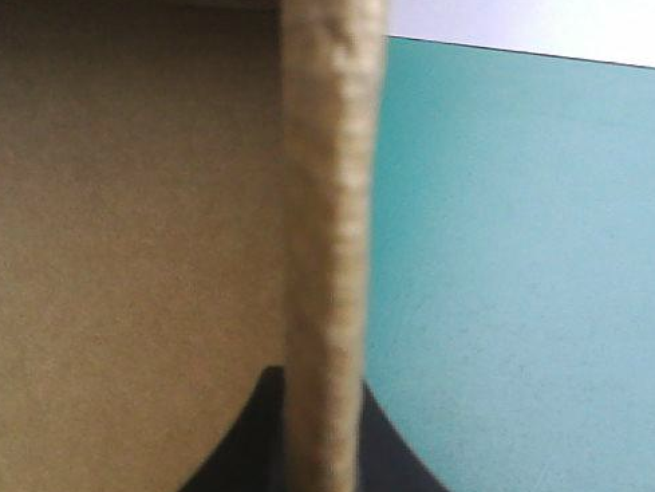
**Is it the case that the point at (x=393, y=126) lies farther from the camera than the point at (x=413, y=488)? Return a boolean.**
true

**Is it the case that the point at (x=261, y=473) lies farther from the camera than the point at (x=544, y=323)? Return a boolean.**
false

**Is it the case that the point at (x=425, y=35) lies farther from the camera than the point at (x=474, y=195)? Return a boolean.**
true

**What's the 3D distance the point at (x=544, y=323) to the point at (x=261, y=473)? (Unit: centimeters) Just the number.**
35.2

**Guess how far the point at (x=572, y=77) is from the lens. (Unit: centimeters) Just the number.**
49.1

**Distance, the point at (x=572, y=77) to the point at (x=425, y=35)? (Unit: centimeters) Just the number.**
11.7

